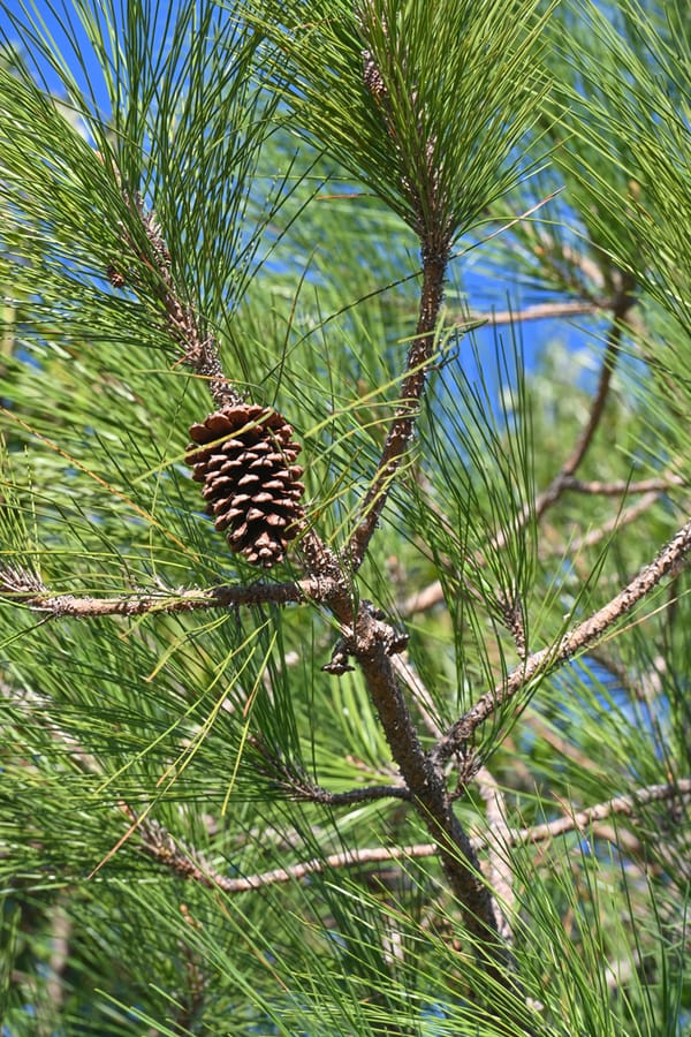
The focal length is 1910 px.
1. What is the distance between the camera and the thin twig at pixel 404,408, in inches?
About 43.3 inches.
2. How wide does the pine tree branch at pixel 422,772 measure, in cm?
About 2.3 centimeters.
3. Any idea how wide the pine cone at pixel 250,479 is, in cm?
About 5.7 centimeters.
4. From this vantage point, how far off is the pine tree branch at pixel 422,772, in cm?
About 117.9 centimeters.
